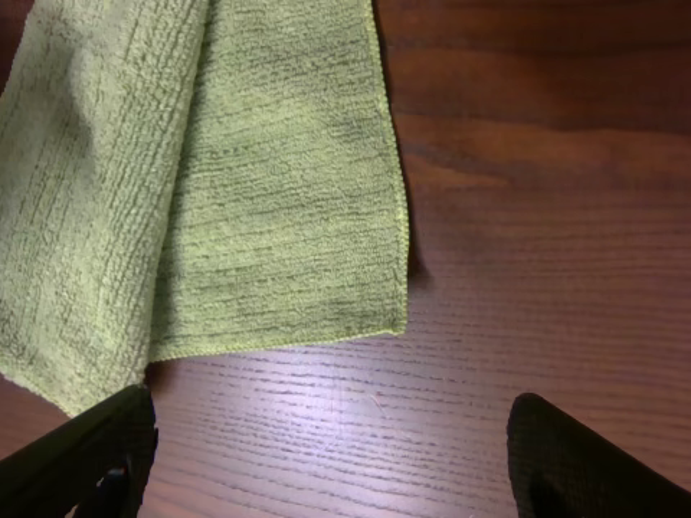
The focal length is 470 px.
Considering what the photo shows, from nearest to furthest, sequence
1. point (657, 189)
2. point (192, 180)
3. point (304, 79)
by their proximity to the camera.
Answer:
1. point (657, 189)
2. point (304, 79)
3. point (192, 180)

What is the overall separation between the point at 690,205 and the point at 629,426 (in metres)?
0.087

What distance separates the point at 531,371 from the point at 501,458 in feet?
0.135

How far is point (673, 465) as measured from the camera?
0.184 m

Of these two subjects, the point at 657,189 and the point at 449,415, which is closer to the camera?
the point at 657,189

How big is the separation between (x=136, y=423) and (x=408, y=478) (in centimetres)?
15.7

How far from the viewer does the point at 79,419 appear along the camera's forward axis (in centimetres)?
7.5

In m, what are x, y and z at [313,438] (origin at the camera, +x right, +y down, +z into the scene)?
(-0.015, 0.084, 0.218)

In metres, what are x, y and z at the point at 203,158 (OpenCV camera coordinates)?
(-0.064, -0.045, 0.206)

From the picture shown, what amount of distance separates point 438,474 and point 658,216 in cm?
13.6

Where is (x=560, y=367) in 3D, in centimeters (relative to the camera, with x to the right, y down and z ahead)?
(8.5, 4.3, 18.7)

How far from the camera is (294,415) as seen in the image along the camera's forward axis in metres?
0.219

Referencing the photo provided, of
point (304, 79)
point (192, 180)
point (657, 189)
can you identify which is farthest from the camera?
point (192, 180)

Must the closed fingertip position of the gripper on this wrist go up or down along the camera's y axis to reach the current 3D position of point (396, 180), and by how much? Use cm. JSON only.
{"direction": "up", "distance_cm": 6.6}

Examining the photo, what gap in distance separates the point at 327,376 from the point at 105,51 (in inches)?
6.85

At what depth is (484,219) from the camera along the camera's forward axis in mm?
183

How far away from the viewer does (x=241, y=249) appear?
208 mm

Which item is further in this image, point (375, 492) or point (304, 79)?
point (375, 492)

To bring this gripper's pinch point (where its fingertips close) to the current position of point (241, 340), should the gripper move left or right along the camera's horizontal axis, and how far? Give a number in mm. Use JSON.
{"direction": "left", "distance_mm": 45}

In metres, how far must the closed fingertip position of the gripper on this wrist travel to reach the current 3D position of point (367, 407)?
0.120

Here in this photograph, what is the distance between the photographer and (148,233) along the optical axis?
0.198 metres

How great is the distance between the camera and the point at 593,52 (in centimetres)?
16.4

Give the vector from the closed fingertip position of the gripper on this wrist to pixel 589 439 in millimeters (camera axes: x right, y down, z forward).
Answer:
(41, -6, -22)

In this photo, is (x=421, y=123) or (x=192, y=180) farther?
(x=192, y=180)

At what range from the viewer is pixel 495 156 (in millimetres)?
178

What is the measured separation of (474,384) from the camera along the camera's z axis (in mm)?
196

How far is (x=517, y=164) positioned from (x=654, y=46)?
0.187 ft
